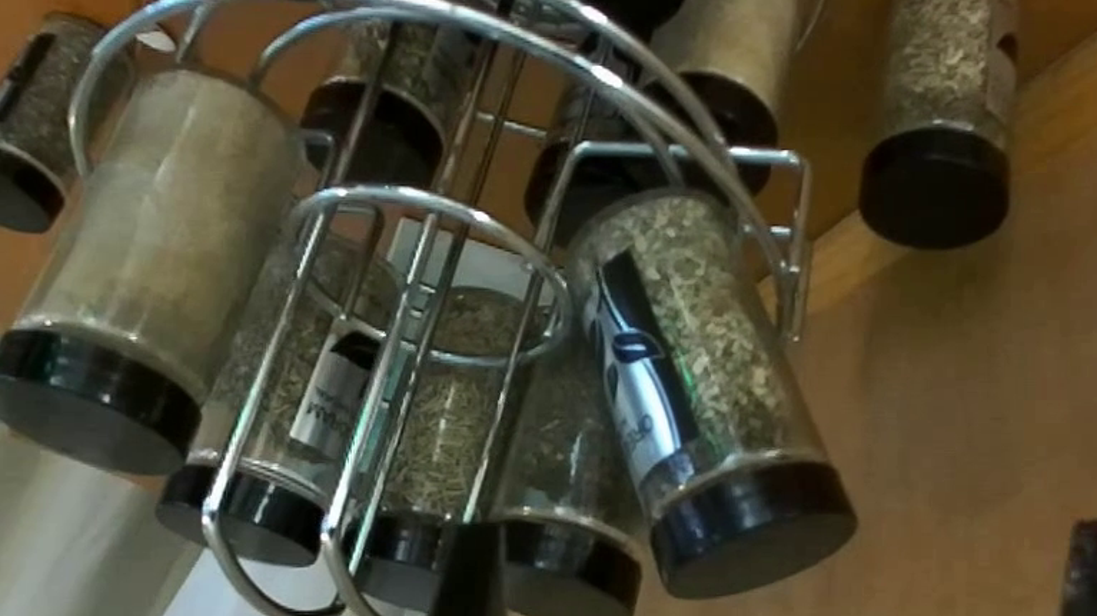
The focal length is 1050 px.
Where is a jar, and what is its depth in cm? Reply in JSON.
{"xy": [744, 502], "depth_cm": 21.1}
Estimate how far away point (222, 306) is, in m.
0.25
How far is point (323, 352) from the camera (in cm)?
28.5
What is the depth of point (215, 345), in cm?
24.7
